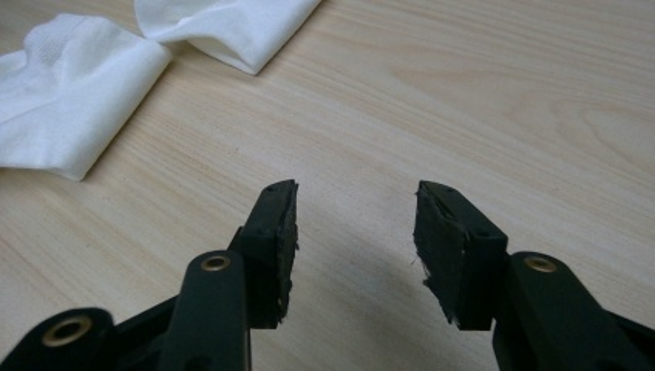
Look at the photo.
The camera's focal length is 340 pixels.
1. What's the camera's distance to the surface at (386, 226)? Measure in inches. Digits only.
5.1
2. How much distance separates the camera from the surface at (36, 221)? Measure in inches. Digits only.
5.5
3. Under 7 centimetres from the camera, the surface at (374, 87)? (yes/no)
no
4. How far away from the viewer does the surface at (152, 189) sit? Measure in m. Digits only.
0.145
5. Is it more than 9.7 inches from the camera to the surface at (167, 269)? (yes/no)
no
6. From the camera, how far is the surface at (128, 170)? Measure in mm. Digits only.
151
